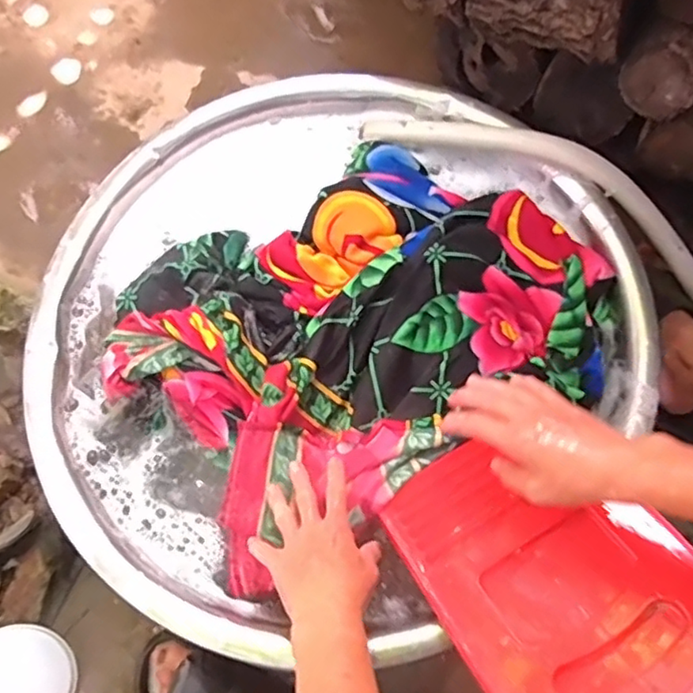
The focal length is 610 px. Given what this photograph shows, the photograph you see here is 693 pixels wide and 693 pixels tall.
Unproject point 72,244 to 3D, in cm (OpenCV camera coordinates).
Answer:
(-30.6, -11.4, 68.3)

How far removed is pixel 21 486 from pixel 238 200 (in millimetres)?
437

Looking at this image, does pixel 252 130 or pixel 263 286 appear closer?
pixel 263 286

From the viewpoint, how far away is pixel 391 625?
1.806 ft

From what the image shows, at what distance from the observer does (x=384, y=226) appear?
0.670m

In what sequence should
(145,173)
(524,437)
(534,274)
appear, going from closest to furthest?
(524,437) < (534,274) < (145,173)

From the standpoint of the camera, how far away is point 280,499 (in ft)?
1.915

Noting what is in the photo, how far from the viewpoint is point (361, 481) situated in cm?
57.4

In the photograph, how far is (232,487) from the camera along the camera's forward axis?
61.5 centimetres

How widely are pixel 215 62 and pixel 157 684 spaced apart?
0.909m

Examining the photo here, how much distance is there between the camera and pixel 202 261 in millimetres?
683

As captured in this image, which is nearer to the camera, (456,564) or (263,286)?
(456,564)

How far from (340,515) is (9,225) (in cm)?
70.1

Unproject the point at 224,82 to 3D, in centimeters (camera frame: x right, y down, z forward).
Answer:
(-19.8, -42.6, 100.2)

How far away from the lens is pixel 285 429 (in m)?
0.612

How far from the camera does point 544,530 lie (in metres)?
0.512

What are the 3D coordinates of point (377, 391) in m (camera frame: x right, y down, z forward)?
(0.032, 0.046, 0.615)

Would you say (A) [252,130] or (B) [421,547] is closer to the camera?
(B) [421,547]

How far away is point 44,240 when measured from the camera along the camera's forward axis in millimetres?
906

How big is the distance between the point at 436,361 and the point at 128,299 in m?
0.336

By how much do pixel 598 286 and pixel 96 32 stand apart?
899 mm

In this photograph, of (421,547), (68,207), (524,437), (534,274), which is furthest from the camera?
(68,207)

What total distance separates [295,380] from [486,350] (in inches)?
7.68
